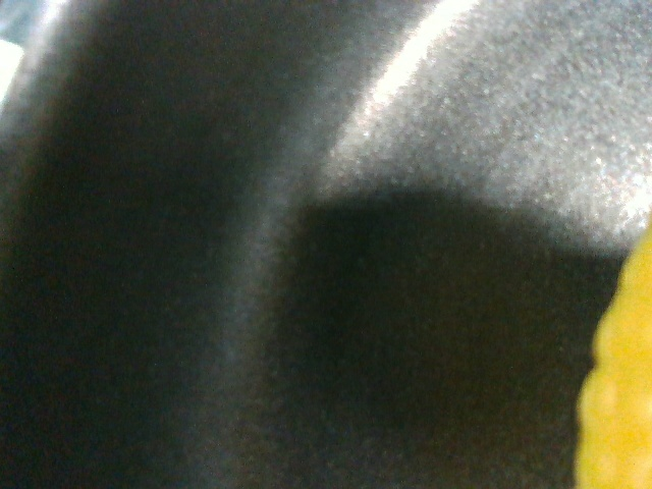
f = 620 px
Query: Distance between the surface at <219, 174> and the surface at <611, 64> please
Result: Best guess: 5.8 centimetres.
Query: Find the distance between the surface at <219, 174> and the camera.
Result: That's 7.9 centimetres.
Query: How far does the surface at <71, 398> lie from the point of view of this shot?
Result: Its depth is about 6.8 centimetres.
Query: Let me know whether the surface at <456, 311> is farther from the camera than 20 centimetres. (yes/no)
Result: no
